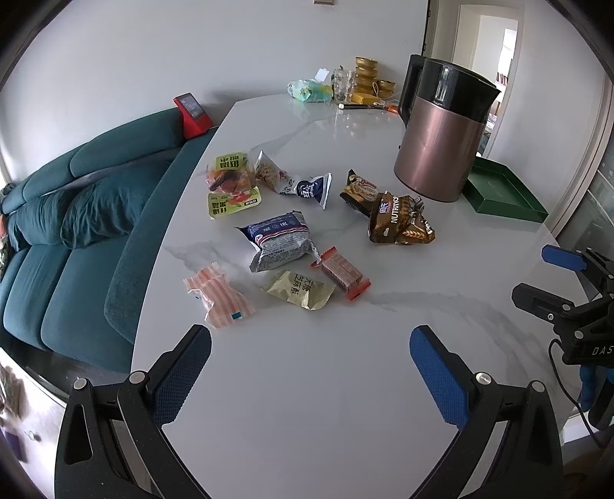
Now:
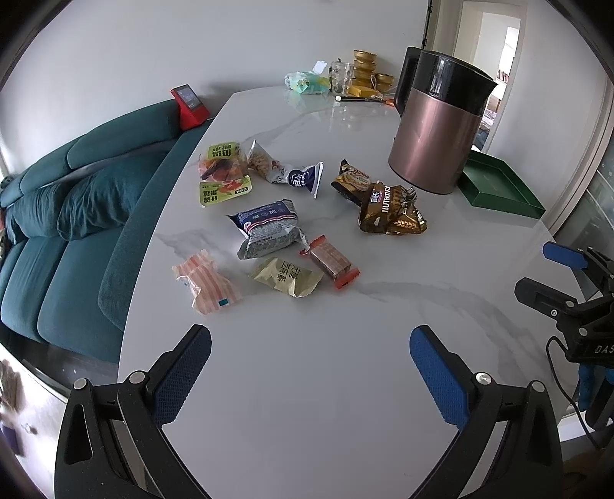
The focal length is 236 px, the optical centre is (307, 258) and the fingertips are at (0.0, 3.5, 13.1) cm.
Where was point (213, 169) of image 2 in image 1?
[221, 180]
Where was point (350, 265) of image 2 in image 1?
[361, 276]
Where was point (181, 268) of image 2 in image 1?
[192, 281]
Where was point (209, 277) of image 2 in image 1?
[222, 291]
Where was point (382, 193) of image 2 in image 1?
[391, 204]
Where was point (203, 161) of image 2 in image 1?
[211, 171]
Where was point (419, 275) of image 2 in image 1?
[428, 285]
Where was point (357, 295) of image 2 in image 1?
[369, 306]
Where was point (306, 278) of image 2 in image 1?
[319, 290]
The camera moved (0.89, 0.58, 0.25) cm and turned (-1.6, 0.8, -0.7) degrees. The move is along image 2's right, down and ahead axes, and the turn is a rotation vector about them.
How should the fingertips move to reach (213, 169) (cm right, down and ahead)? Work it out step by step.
Match in image 1: (221, 180)
Lens distortion: too large to triangulate
Estimated depth ~ 28.2 cm
Right of the camera ~ -12.6 cm
Down from the camera ~ -12.0 cm
From the fingertips = (right, down, depth) - fingertips = (-12.6, -12.0, 28.2) - (0.0, 3.5, 13.1) = (-12.6, -15.5, 15.1) cm
Is that point where the fingertips would close? no
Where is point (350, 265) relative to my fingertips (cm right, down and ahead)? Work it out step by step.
Match in image 1: (361, 276)
Lens distortion: small
Corrected for the turn = (361, 276) rotated by (1.6, -0.8, 0.7) degrees = (357, 270)
Shift in x = 357 - 350 = 7 px, too small to triangulate
Estimated depth ~ 24.1 cm
Right of the camera = (x - centre x) * depth / focal length = (350 - 307) * 24.1 / 236 = 4.4 cm
Down from the camera = (y - centre y) * depth / focal length = (265 - 258) * 24.1 / 236 = 0.7 cm
From the fingertips = (right, down, depth) - fingertips = (4.4, 0.7, 24.1) - (0.0, 3.5, 13.1) = (4.4, -2.8, 11.0) cm
Is that point where the fingertips would close? no
